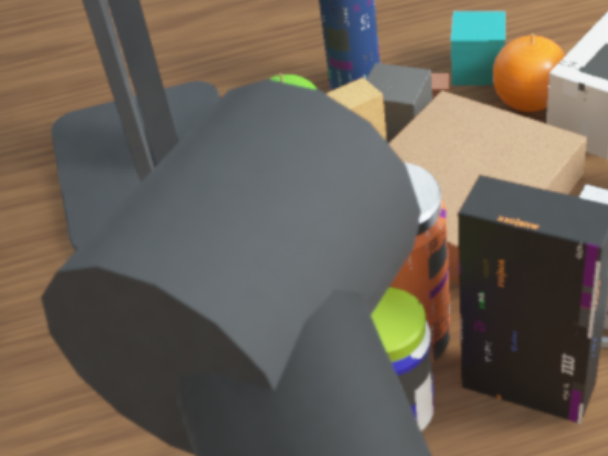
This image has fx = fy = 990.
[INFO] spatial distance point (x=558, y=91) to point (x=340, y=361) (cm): 69
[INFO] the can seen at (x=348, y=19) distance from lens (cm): 93
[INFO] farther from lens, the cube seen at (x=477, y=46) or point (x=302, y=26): point (x=302, y=26)
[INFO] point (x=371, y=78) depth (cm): 93
